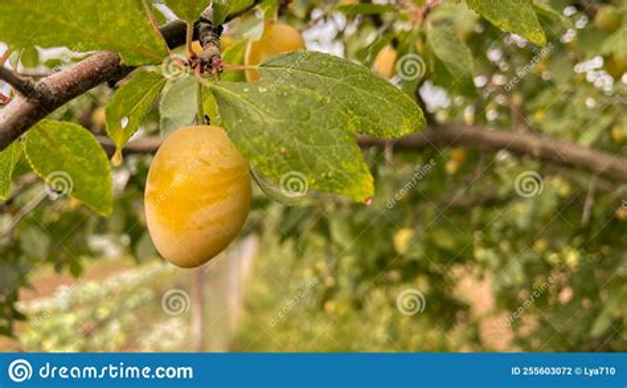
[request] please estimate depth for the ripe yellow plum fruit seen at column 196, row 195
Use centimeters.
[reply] 33.0 cm
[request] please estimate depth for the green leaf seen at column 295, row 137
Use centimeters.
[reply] 30.4 cm
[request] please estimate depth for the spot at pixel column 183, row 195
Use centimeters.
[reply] 33.1 cm
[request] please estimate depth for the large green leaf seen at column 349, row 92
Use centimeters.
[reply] 32.3 cm
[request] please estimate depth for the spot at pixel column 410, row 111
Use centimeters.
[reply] 32.8 cm
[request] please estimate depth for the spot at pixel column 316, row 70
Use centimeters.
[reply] 32.5 cm
